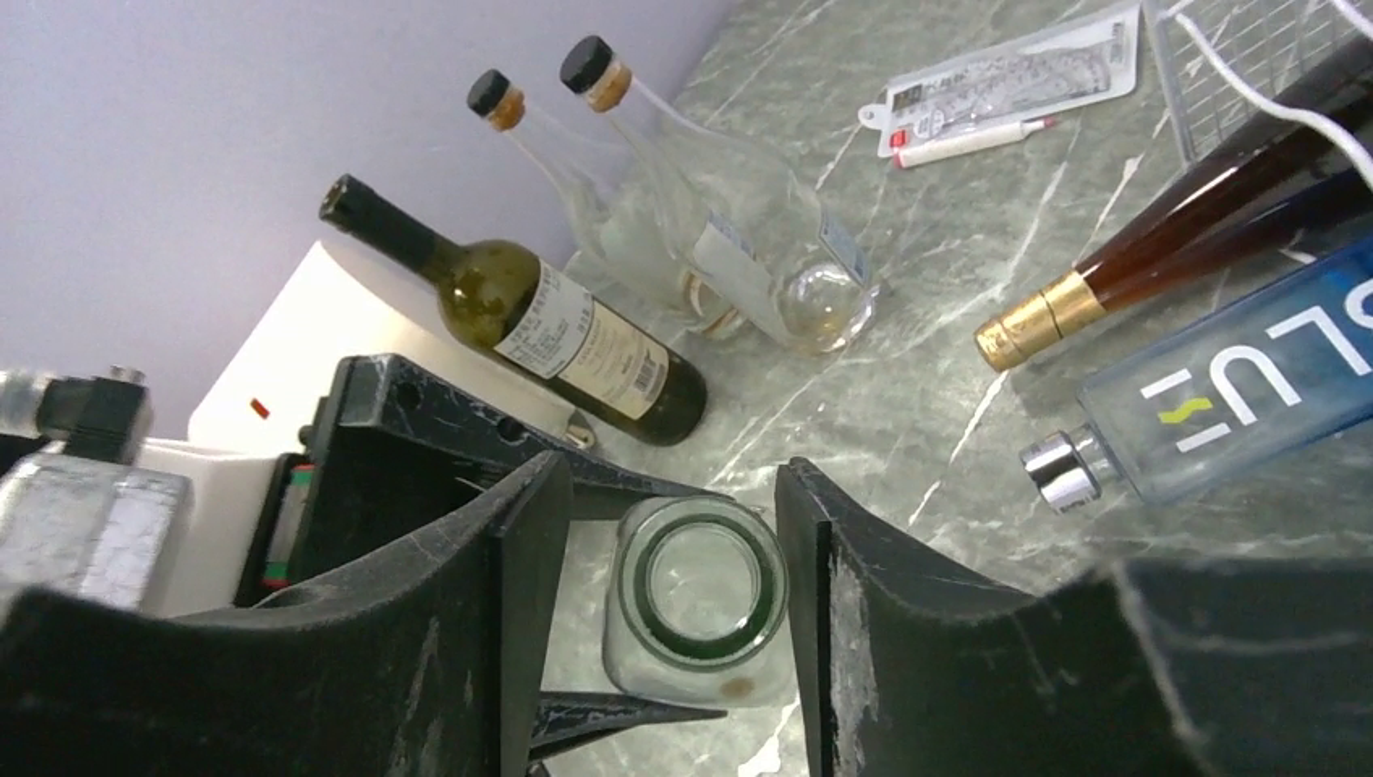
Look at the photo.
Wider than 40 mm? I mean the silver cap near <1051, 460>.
No.
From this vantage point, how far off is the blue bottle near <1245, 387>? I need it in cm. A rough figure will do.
Approximately 27 cm.
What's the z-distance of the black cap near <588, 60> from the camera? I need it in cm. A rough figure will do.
Approximately 33 cm.
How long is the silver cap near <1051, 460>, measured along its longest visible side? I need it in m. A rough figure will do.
Approximately 0.03 m.
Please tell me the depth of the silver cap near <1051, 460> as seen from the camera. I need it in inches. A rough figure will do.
Approximately 12 in.
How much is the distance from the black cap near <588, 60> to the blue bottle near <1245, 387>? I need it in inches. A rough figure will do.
Approximately 12 in.
